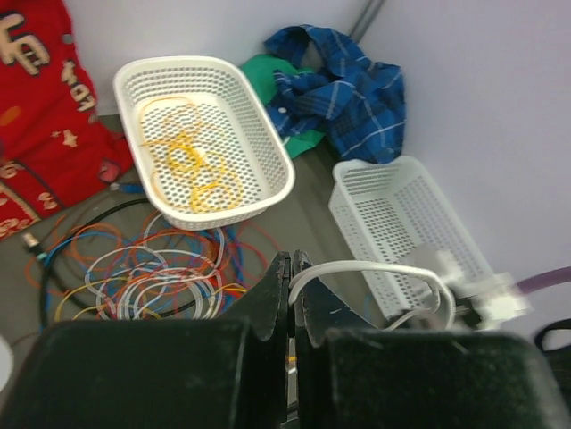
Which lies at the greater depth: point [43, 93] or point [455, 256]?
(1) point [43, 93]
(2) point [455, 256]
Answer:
2
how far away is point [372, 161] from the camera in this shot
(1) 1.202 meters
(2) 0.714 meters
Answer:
2
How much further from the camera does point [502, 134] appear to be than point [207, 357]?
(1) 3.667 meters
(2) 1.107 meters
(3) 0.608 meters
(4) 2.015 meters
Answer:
3
